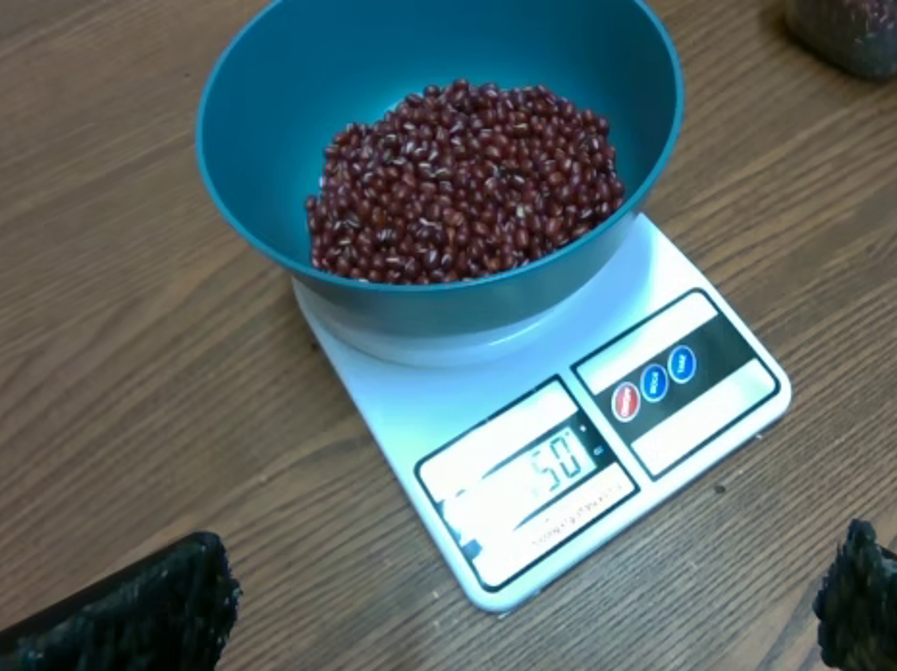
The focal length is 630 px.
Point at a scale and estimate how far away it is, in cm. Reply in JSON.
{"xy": [548, 421], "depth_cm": 24.6}
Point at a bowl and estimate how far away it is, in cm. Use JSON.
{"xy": [326, 58], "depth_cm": 26.1}
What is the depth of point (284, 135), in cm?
25.4
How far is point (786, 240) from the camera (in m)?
0.30
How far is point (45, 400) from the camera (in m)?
0.28
